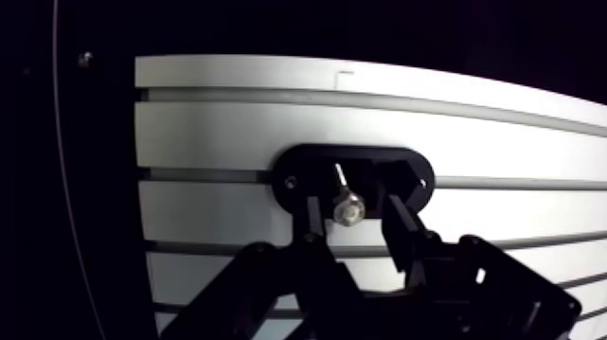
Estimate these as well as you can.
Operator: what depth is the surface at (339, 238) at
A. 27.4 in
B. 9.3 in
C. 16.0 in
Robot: B
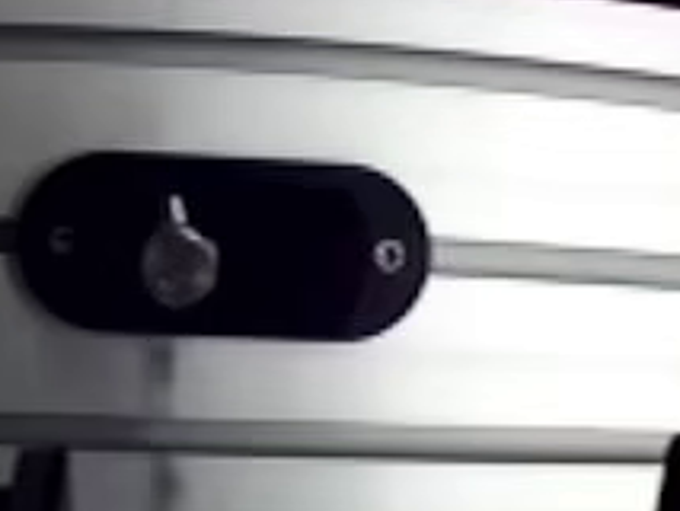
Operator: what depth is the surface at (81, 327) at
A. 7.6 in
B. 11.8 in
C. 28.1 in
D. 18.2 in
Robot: B
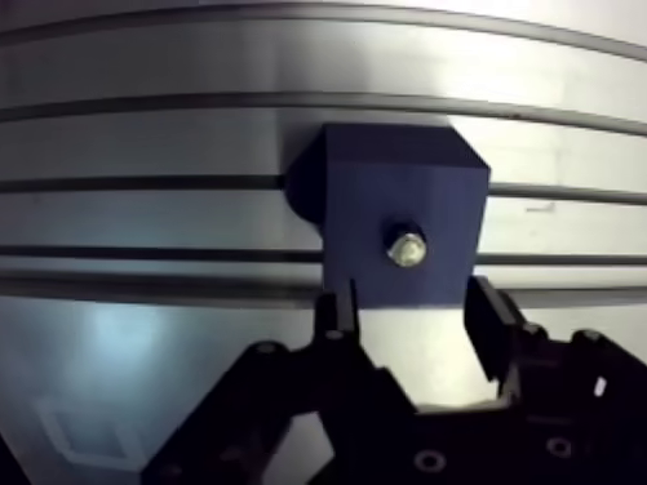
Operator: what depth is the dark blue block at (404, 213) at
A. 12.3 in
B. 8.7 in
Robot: B
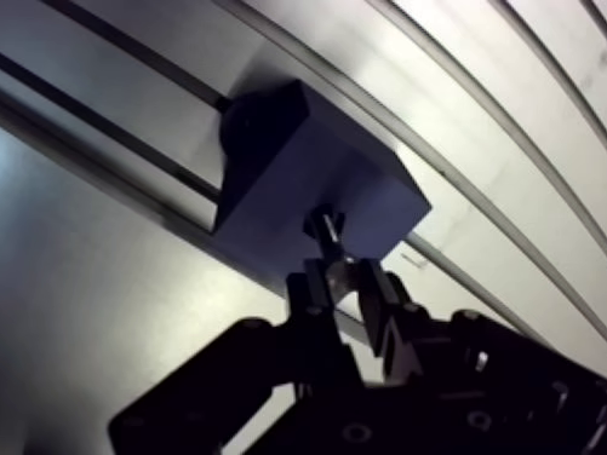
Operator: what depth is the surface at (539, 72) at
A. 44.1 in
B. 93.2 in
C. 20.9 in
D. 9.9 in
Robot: D
